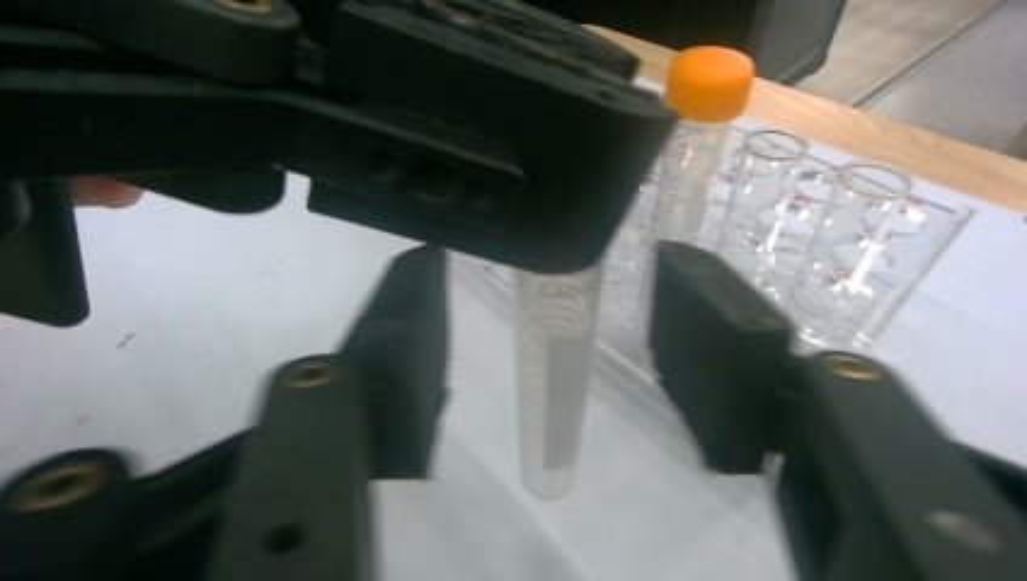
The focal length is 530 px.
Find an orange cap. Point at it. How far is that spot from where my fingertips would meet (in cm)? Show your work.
Where the fingertips would meet: at (554, 321), depth: about 11.2 cm
Orange cap: at (710, 76), depth: about 12.9 cm
Forward = object depth - fingertip depth = 12.9 - 11.2 = 1.7 cm
Right of the fingertips: about 4.0 cm
Down from the fingertips: about -5.9 cm
Distance = sqrt(forward^2 + right^2 + down^2) = sqrt(1.7^2 + 4.0^2 + (-5.9)^2) = 7.3 cm
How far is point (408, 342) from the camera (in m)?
0.077
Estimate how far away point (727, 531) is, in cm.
17.0
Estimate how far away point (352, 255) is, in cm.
27.1
